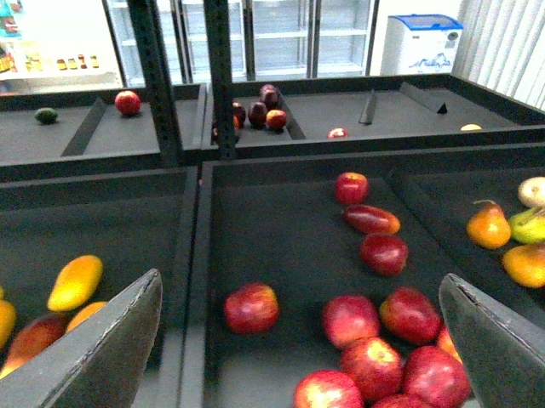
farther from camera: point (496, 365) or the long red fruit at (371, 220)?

long red fruit at (371, 220)

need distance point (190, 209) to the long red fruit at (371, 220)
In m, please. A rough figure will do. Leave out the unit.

0.40

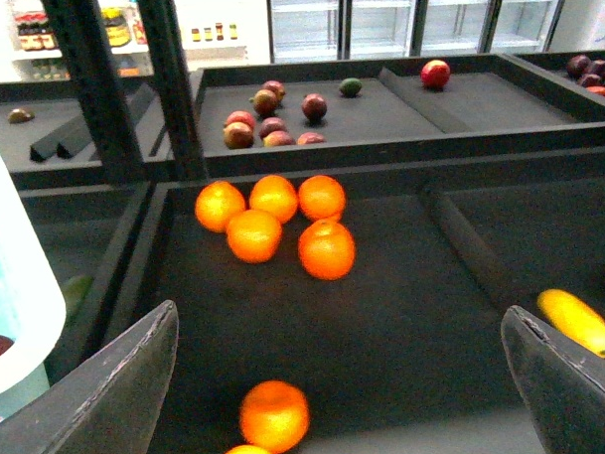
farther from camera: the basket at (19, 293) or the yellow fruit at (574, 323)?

yellow fruit

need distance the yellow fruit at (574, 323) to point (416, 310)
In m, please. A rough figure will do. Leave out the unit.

0.21

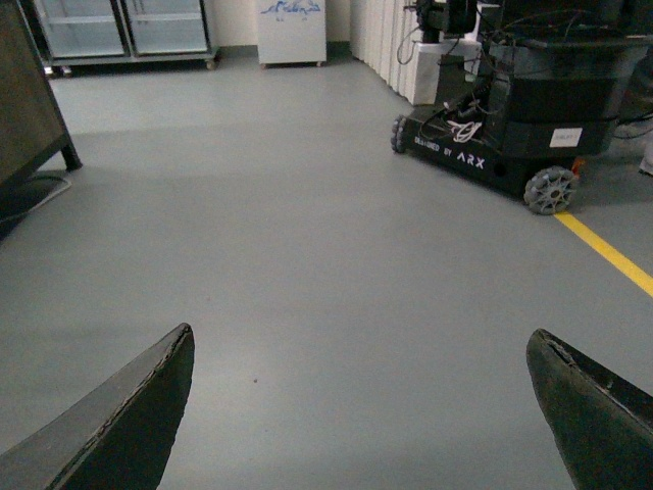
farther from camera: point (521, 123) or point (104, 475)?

point (521, 123)

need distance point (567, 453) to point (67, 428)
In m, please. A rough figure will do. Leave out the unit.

0.10

